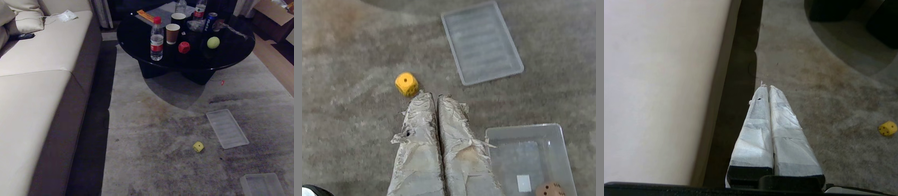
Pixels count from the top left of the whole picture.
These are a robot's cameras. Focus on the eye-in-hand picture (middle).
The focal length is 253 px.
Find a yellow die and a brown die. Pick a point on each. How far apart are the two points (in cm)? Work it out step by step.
Yellow die: at (407, 83), depth ≈ 71.1 cm
Brown die: at (550, 195), depth ≈ 57.4 cm
Offset across the image ≈ 42.9 cm
Depth offset = 71.1 − 57.4 = 13.7 cm
Total distance = √(offset across the image² + depth offset²) = √(42.9² + 13.7²) = 45.0 cm
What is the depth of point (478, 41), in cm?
79.0
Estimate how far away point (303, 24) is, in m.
0.886
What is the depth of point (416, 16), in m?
0.846
